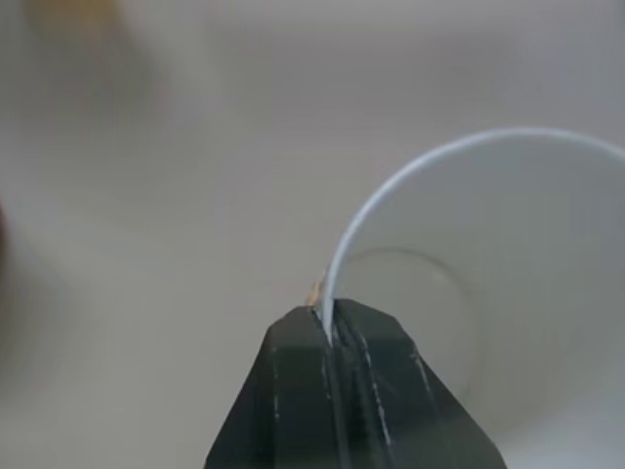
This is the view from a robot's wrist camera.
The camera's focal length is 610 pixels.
the point at (x=90, y=0) further from lens than the point at (x=474, y=321)
(a) Yes
(b) No
a
How distant is the point at (x=474, y=321) from the point at (x=273, y=329)?
(a) 2.6 cm
(b) 8.6 cm
(c) 4.8 cm
(d) 1.5 cm
b
What depth would a depth sensor at the camera report for the point at (x=456, y=326)?
(a) 4.5 cm
(b) 6.8 cm
(c) 10.1 cm
(d) 15.2 cm
d
Give me the direct distance from the point at (x=456, y=326) to the point at (x=90, y=0).
(a) 43.1 cm
(b) 62.9 cm
(c) 29.6 cm
c
which is deeper the point at (x=273, y=329) or the point at (x=218, y=59)
(a) the point at (x=273, y=329)
(b) the point at (x=218, y=59)
b
